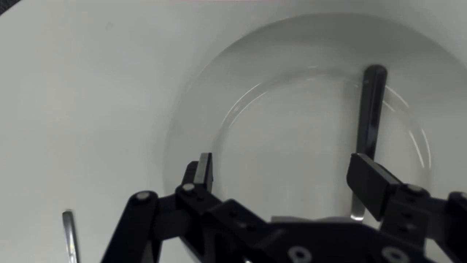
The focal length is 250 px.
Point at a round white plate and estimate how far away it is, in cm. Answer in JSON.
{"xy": [268, 110], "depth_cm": 21.6}
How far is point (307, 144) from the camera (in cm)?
21.4
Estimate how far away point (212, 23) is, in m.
0.222
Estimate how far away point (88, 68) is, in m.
0.248
